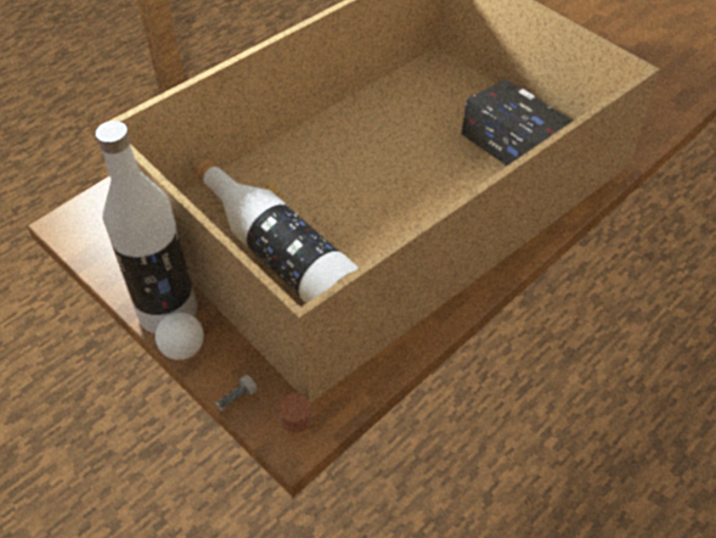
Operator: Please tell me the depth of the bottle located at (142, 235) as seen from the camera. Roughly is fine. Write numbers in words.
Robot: Ninety-three centimetres
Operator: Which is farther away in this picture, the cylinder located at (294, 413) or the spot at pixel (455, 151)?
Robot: The spot at pixel (455, 151)
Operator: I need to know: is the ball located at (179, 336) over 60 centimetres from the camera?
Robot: Yes
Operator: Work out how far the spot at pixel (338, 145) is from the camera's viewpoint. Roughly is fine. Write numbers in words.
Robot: One hundred twenty-eight centimetres
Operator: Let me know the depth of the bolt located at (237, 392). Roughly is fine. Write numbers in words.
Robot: One hundred centimetres
